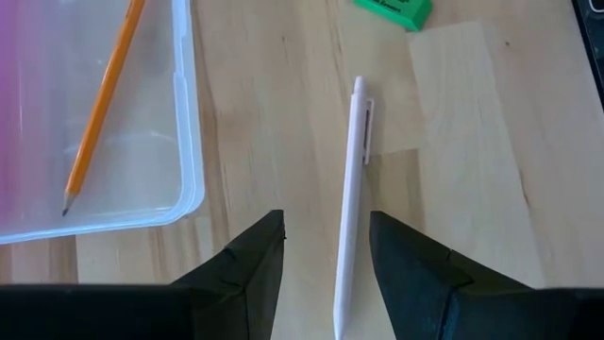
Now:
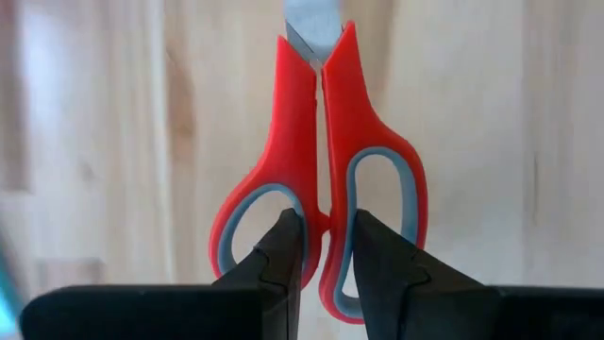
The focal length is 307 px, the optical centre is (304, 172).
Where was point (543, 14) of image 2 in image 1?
[550, 233]
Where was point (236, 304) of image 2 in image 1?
on the gripper
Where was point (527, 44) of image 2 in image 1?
[543, 258]
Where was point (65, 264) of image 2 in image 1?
out of view
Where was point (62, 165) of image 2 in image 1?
out of view
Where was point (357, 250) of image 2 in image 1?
on the gripper
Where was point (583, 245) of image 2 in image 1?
out of view
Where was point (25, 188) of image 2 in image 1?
out of view
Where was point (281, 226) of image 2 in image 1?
on the gripper
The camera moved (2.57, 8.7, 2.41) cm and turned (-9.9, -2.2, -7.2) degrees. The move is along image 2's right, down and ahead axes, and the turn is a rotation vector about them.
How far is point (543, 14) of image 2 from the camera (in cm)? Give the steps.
Match in image 1: (550, 233)
Lens distortion: small
With the camera's turn undone = (550, 233) rotated by (9.9, 2.2, 7.2) degrees = (556, 211)
Shift in y = 211 − 14 = 197 px
Pixels from centre = 211 − 172 = 39 px
Depth = (focal length × move down − pixels from centre × move ahead) / shift = (307 × 8.7 − 39 × 2.41) / 197 = (2670.9 − 93.99) / 197 = 2576.91 / 197 = 13.1 cm
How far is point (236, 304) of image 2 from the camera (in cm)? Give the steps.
Match in image 1: it moves with the camera, so can't triangulate
Depth by eye ≈ 3.5 cm
